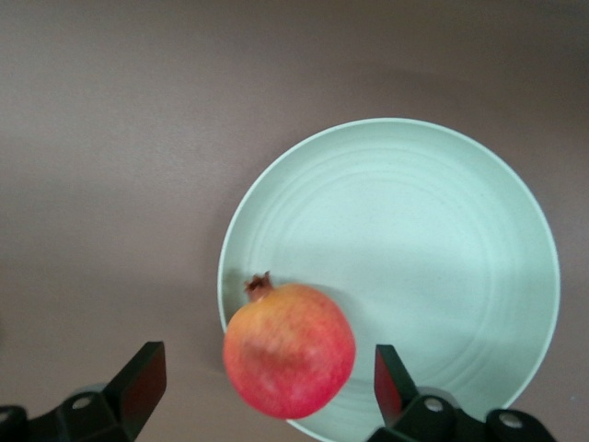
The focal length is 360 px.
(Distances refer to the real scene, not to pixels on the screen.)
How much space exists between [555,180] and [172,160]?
0.283 metres

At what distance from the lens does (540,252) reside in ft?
0.780

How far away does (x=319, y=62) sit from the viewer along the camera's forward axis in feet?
0.862

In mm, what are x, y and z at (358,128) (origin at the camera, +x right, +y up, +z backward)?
(42, 64, -241)

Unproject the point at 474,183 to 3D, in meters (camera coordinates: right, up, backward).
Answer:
(0.125, 0.027, -0.250)

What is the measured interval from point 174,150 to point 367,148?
14.3 centimetres

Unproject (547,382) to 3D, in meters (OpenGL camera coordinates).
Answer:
(0.185, -0.119, -0.261)

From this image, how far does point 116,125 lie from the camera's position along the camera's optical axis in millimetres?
269

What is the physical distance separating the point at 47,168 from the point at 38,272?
3.17 inches

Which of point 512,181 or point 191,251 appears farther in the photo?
point 191,251

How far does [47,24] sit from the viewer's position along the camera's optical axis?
0.270 meters

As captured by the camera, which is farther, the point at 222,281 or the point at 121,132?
the point at 121,132

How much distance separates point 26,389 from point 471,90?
1.349 feet

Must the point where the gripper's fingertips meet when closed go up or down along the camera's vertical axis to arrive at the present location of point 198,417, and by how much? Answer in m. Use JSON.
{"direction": "down", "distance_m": 0.091}

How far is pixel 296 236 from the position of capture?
0.262 meters

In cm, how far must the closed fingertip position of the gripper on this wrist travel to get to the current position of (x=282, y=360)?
3.3

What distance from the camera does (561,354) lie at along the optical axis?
260mm

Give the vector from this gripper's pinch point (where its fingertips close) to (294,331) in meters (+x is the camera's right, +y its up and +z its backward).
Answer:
(0.010, 0.000, -0.029)

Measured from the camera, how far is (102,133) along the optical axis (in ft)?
0.886

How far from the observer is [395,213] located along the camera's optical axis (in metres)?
0.260

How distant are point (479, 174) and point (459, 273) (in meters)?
0.072

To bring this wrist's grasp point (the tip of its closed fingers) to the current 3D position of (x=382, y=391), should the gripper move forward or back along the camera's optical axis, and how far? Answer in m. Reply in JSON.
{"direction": "back", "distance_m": 0.031}

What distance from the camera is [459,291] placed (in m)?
0.259

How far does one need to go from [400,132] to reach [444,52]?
75 mm

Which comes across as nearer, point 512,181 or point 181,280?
point 512,181
